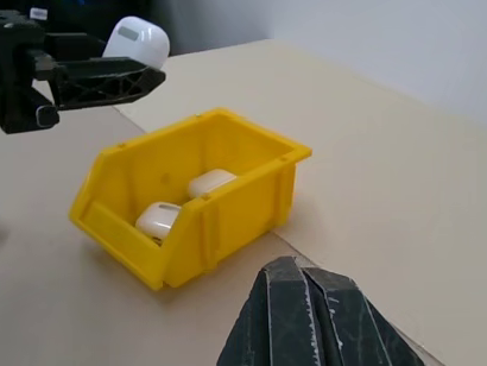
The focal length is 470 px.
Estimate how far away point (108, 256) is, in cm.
39.8
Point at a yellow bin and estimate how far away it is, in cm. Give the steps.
Pixel: (149, 169)
Edges: (102, 245), (275, 134)
Size in the image = √((275 - 102)² + (245 - 134)²) = 206 px
True size ≈ 17.7 cm
Distance from the camera = focal length · true size / size in the image = 470 · 17.7 / 206 = 40.4 cm
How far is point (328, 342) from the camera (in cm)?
6.7
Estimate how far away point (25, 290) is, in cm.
36.4
